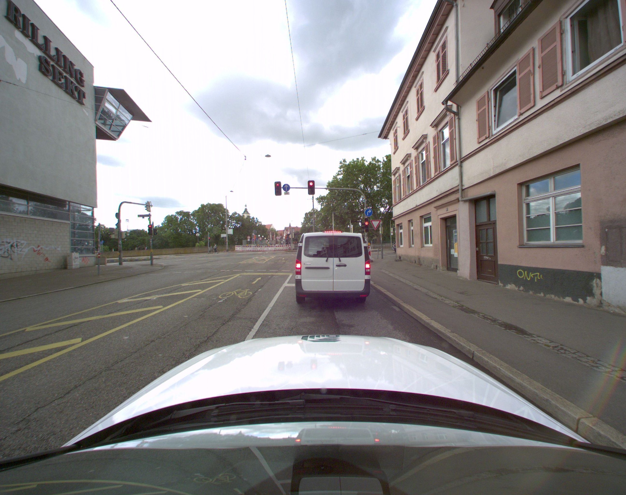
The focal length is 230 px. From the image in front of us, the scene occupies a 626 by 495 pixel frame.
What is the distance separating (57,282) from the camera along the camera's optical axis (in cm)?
1116

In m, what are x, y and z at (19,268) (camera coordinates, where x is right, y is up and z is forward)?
(-16.95, -1.25, 13.33)

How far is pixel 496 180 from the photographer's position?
762 cm

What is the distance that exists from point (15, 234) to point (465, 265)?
23212 mm

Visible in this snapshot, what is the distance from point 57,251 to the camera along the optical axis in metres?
15.8

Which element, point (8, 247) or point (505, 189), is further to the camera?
point (8, 247)

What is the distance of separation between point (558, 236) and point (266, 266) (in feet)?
43.5

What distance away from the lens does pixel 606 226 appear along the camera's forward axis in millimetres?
4756

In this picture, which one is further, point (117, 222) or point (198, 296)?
point (117, 222)

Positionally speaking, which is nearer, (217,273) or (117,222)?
(217,273)

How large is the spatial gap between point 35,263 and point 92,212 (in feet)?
21.0

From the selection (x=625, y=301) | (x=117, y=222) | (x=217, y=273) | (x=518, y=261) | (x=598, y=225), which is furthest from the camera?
(x=117, y=222)

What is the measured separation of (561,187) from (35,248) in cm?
2561

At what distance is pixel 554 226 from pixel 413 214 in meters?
9.10

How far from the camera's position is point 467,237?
9.15 m

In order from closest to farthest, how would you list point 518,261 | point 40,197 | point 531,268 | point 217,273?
1. point 531,268
2. point 518,261
3. point 217,273
4. point 40,197

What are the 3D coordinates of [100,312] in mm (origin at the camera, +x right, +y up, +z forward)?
(-5142, -1542, 5539)

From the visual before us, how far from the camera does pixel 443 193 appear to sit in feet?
35.2

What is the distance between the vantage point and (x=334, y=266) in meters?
5.53

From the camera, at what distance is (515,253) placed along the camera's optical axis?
6983 millimetres

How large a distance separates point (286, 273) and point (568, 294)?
9.98m

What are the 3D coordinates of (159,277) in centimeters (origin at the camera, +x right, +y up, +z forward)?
(-785, -156, 1166)

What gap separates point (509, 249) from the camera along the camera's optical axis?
719 cm
